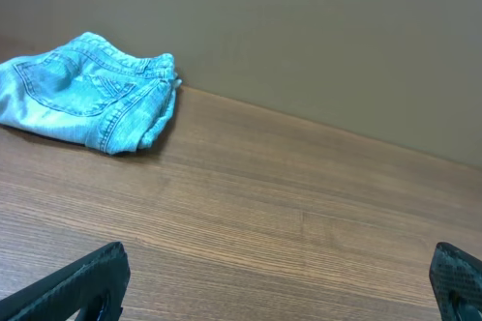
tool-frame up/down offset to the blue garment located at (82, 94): 1.9 inches down.
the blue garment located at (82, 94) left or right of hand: Left.
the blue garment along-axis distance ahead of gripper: 13.4 inches.
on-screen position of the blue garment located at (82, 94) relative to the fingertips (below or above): Above.
